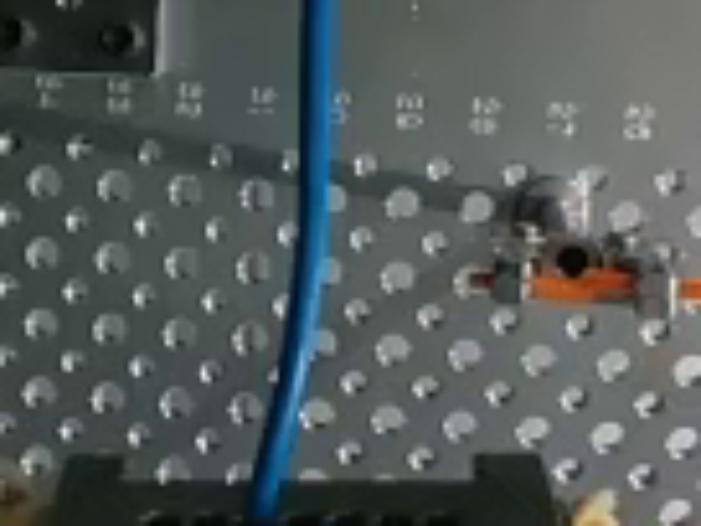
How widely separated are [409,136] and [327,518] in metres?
0.302

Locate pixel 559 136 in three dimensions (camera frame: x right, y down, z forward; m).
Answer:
(0.055, -0.033, 0.417)

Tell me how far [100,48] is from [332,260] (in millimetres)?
85

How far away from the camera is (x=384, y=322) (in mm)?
426

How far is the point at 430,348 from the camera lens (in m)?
0.425

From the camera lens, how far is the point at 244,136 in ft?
1.390

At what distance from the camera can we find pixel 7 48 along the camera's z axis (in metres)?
0.420

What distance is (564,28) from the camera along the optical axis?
414 millimetres

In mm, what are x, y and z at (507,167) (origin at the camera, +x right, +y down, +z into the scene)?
(42, -25, 420)

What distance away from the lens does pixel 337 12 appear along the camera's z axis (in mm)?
418

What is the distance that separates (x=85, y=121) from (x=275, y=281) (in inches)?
2.70

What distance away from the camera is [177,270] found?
0.431 meters

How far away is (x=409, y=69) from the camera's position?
418 mm

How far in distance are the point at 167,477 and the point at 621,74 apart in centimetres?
16.7

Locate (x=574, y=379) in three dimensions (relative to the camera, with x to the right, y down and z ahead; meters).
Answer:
(0.061, 0.032, 0.423)

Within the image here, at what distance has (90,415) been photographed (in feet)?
1.428

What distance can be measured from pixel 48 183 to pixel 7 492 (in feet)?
0.288

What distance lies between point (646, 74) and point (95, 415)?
0.581 ft
